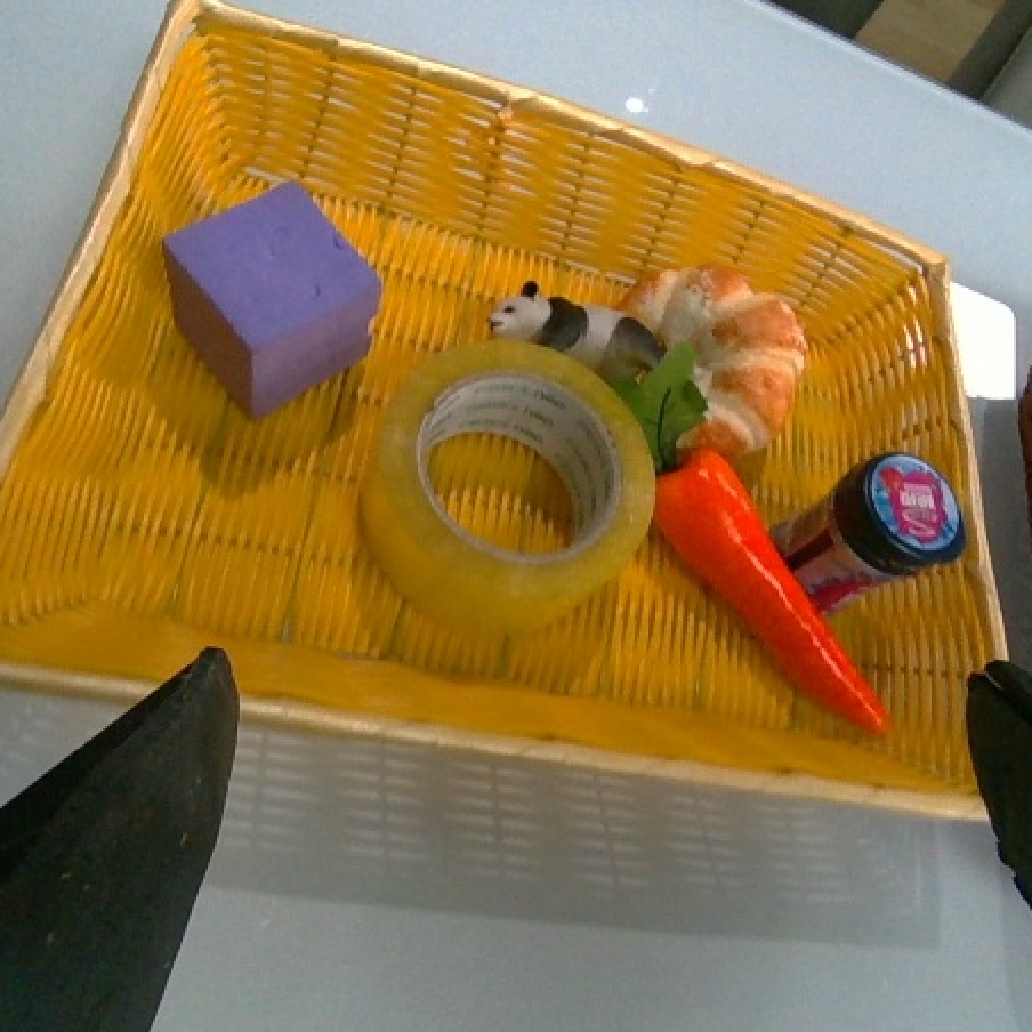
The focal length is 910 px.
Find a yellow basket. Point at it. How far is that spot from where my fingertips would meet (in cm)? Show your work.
Where the fingertips would meet: at (590, 685), depth ≈ 10.2 cm
Yellow basket: at (138, 528), depth ≈ 34.1 cm
Ahead = object depth - fingertip depth = 34.1 - 10.2 = 23.9 cm
Right of the fingertips ≈ -14.9 cm
Down from the fingertips ≈ -0.8 cm
Straight-line distance = √(ahead² + right² + down²) = √(23.9² + (-14.9)² + (-0.8)²) = 28.2 cm
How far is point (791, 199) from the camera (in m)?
0.436
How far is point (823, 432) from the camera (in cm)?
45.8
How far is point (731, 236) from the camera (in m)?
0.448
